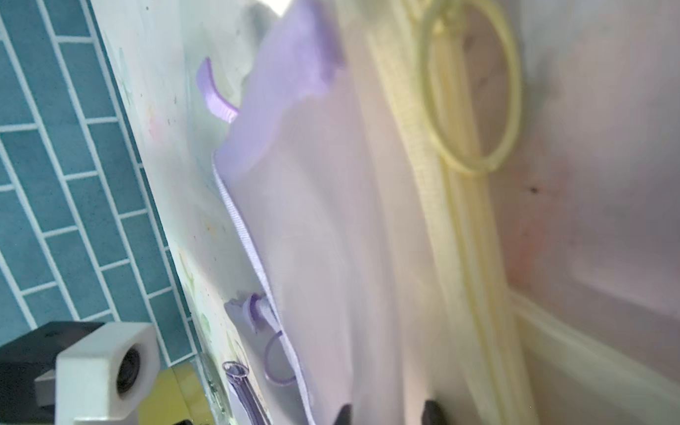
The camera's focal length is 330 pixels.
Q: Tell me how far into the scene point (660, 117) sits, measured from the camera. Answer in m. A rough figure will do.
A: Somewhere near 0.04 m.
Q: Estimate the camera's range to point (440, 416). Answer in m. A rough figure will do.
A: About 0.08 m.
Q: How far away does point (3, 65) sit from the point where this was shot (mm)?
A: It's roughly 441 mm from the lens.
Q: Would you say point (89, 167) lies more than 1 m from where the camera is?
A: No
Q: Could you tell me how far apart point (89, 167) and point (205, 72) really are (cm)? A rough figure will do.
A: ~44 cm
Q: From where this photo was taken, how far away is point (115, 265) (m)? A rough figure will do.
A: Around 0.54 m.
